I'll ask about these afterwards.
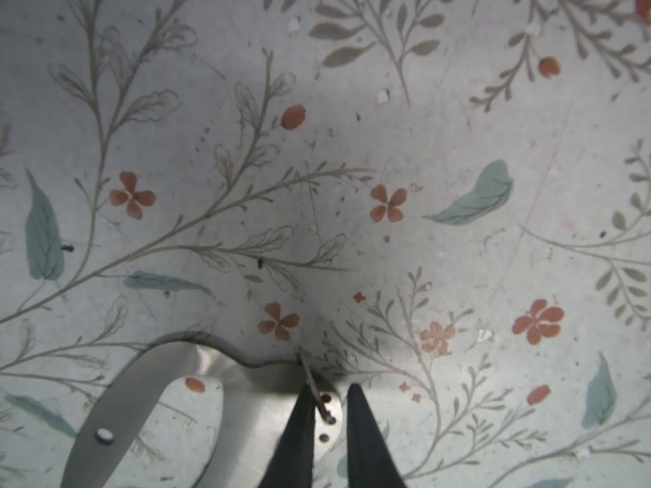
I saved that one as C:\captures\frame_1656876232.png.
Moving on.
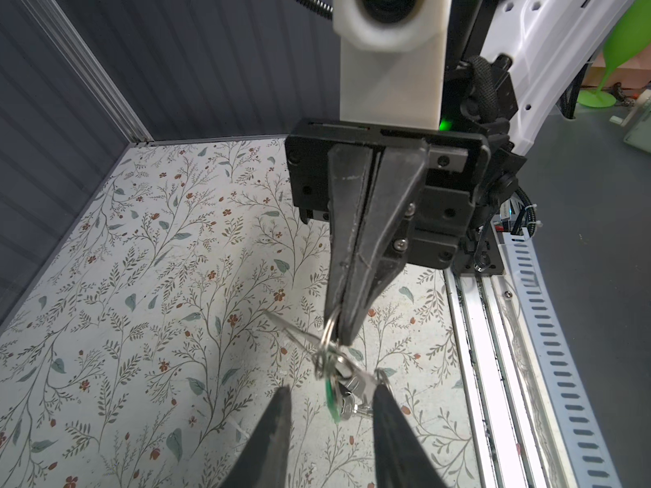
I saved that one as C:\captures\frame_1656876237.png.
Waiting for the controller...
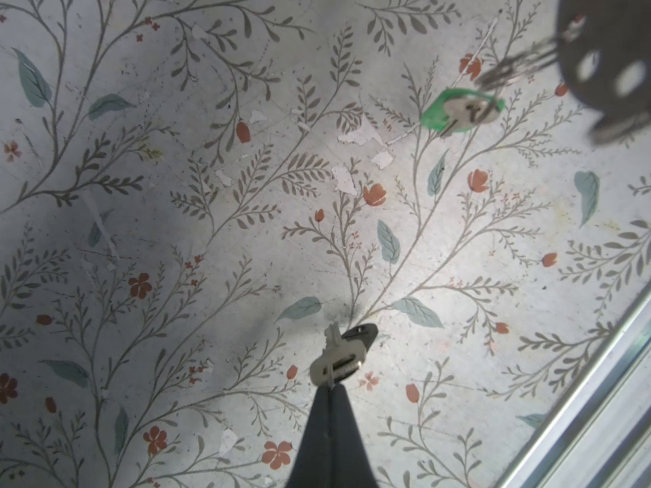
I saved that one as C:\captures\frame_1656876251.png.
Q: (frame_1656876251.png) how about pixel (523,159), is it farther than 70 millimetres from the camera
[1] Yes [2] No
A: [1]
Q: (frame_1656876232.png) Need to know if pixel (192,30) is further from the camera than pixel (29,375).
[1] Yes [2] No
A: [2]
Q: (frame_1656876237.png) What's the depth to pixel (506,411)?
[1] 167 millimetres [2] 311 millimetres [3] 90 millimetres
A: [2]
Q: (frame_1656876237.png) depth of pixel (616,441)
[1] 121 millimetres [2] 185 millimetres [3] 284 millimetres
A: [3]
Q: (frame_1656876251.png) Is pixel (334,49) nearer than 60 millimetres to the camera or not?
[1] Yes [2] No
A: [2]
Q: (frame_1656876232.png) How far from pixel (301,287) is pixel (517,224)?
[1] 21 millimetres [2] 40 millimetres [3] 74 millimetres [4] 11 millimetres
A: [3]
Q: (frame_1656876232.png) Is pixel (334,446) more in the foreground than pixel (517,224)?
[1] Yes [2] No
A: [2]
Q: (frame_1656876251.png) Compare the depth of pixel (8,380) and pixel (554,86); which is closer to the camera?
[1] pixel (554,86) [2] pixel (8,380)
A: [1]
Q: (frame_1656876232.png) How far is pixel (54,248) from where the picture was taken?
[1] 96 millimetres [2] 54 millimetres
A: [1]
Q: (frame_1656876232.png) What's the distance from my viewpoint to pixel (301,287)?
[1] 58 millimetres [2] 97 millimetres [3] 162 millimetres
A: [2]
